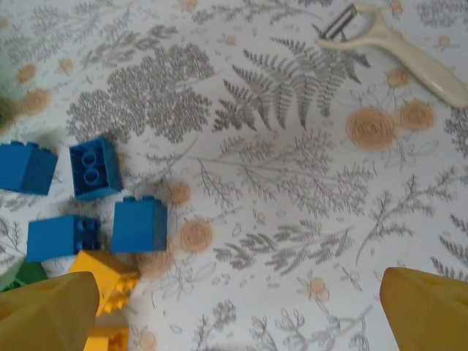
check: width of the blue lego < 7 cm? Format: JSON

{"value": true}

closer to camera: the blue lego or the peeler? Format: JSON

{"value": "blue lego"}

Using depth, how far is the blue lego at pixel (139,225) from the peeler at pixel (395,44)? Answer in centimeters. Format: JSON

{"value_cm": 26.3}

